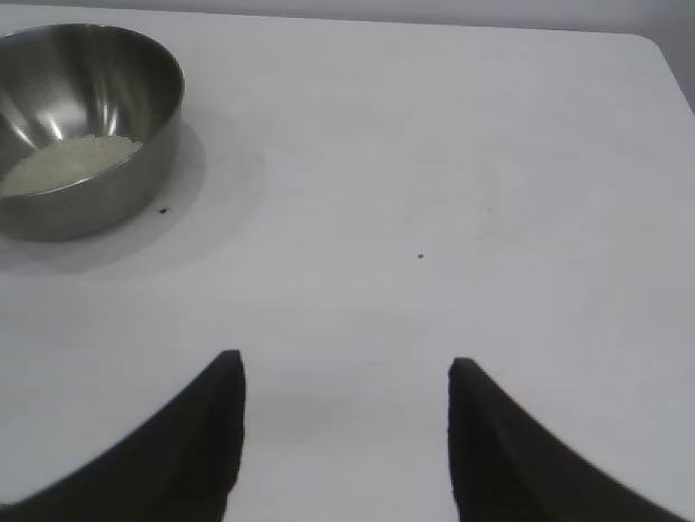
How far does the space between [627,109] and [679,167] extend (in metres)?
0.076

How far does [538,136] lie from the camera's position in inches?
18.64

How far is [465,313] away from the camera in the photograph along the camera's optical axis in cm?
37.0

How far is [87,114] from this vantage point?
45.9 cm

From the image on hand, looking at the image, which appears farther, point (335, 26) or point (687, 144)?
point (335, 26)

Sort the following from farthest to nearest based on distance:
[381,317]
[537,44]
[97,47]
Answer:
[537,44] → [97,47] → [381,317]

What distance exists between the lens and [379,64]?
53.7cm

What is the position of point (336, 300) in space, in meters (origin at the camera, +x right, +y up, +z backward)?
(-0.007, -0.026, -0.376)

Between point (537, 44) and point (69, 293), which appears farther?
point (537, 44)

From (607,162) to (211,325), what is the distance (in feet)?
1.079

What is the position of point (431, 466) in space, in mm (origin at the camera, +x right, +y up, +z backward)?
(46, -113, -318)

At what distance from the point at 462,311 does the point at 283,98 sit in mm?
258

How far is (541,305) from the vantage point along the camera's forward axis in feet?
1.233

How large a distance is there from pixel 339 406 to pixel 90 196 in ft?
0.660

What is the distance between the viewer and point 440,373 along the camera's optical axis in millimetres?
348

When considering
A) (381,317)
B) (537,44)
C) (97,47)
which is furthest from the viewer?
(537,44)

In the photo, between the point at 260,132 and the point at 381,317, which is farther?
the point at 260,132

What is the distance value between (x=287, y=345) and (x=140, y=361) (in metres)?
0.089

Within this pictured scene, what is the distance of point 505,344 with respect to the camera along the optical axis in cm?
35.8

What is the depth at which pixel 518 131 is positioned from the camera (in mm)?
478

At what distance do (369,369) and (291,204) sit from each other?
0.144m

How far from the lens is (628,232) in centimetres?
41.1

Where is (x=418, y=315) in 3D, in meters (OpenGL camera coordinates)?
(0.046, -0.035, -0.369)
